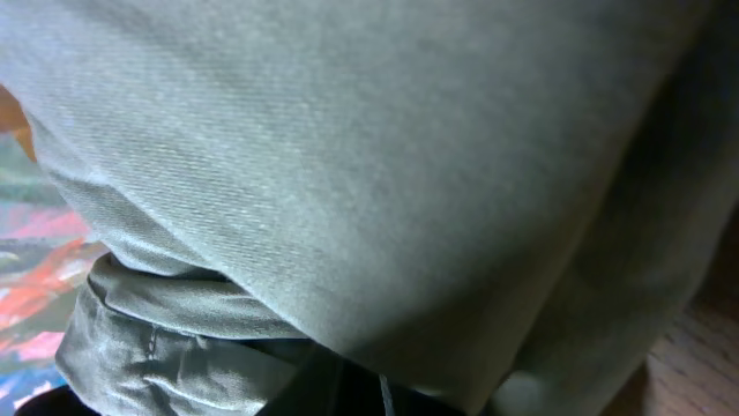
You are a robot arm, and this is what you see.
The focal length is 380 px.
* **distance from camera to pixel (308, 134):** 0.066 m
* **depth to pixel (555, 128):** 0.060 m
* **pixel (409, 250) depth estimate:** 0.069 m
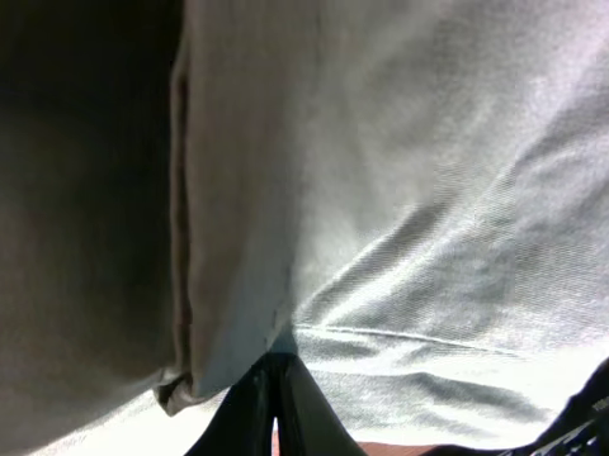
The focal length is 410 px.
* **distance from camera to pixel (12, 289):** 0.082 m
* **depth to pixel (363, 308):** 0.130 m
* **pixel (28, 148) depth estimate:** 0.069 m
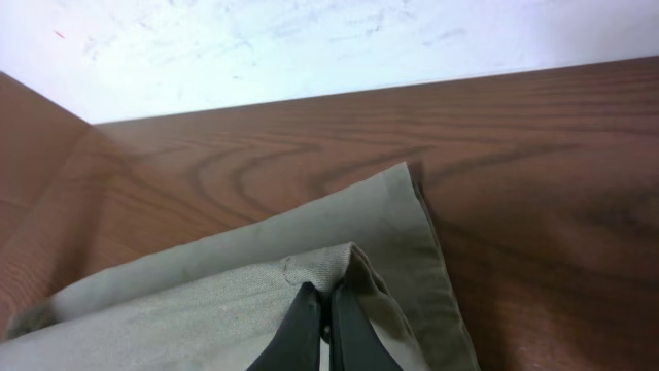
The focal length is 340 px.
* **distance from camera to pixel (201, 128):** 0.467 m
* **depth to pixel (208, 191):** 0.382 m
* **pixel (569, 343) depth estimate:** 0.158 m
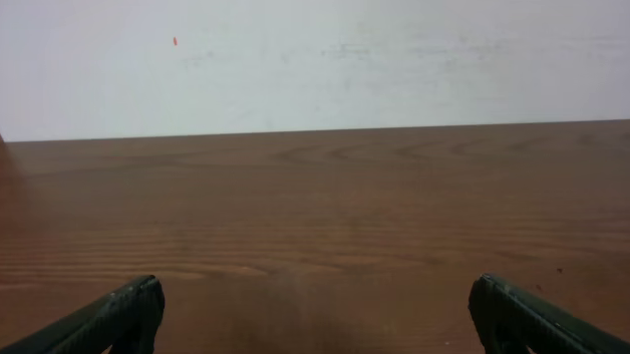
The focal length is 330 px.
* **distance from camera to pixel (405, 267):** 0.324 m
* **depth to pixel (562, 158):** 0.507 m
* **pixel (365, 151) depth estimate:** 0.537 m
